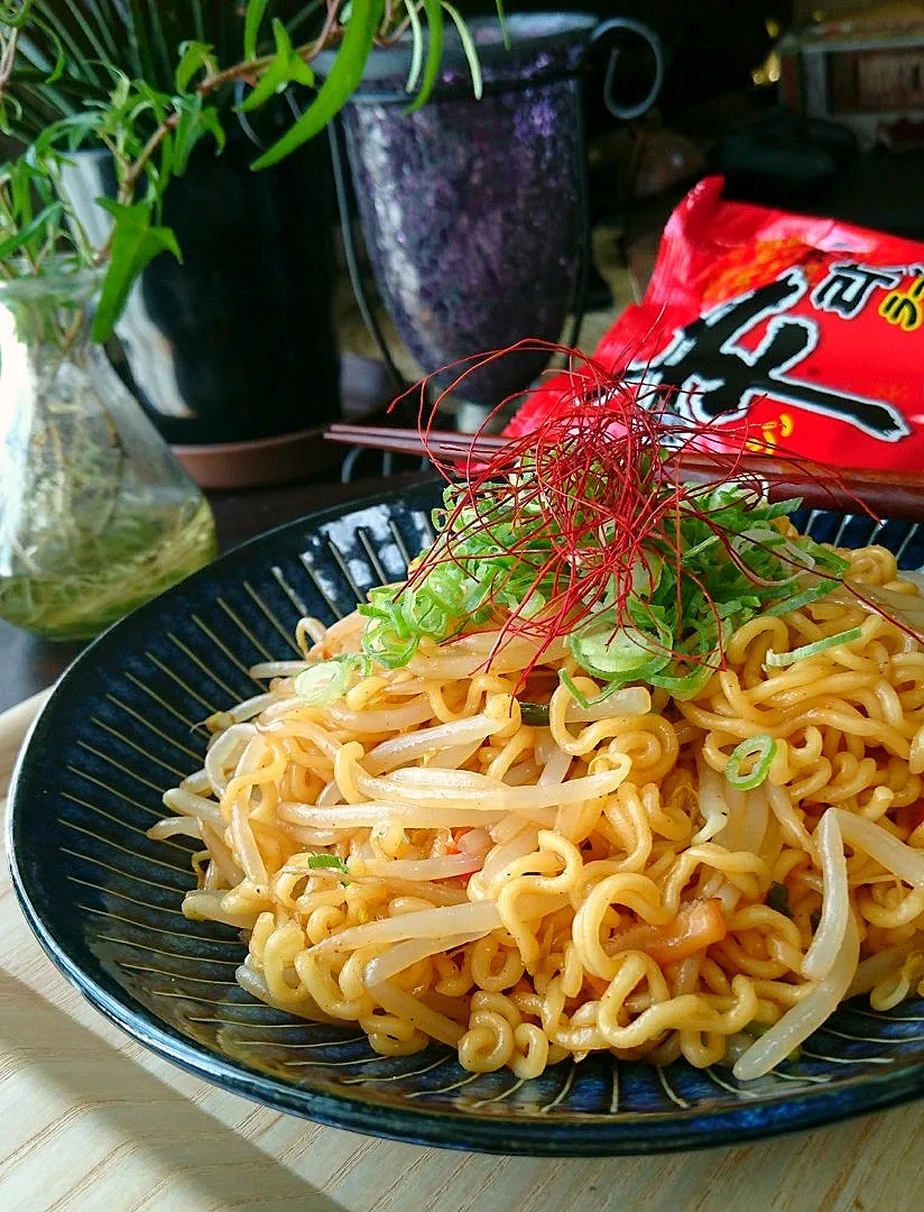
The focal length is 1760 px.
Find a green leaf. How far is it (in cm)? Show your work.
Pixel: (129, 258)
Edges: (100, 343), (147, 202)
Size in pixels = √((147 - 100)² + (343 - 202)²) = 149 px
True size ≈ 4.3 cm
Depth = focal length × true size / size in pixels = 1760 × 4.3 / 149 = 50.8 cm
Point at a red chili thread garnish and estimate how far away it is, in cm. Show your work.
Pixel: (596, 487)
Edges: (440, 473), (861, 502)
Size in pixels = √((861 - 440)² + (502 - 473)²) = 422 px
True size ≈ 10.1 cm
Depth = focal length × true size / size in pixels = 1760 × 10.1 / 422 = 42.1 cm
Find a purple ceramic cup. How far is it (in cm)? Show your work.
Pixel: (474, 195)
Edges: (464, 398), (489, 20)
Size in pixels = √((489 - 464)² + (398 - 20)²) = 379 px
True size ≈ 12.9 cm
Depth = focal length × true size / size in pixels = 1760 × 12.9 / 379 = 59.9 cm
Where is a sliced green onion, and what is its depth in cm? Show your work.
Pixel: (621, 650)
Edges: (570, 646), (671, 651)
Size in pixels = √((671 - 570)² + (651 - 646)²) = 101 px
True size ≈ 2.3 cm
Depth = focal length × true size / size in pixels = 1760 × 2.3 / 101 = 40.1 cm
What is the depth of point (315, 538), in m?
0.503
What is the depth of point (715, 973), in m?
0.379
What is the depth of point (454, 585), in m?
0.420
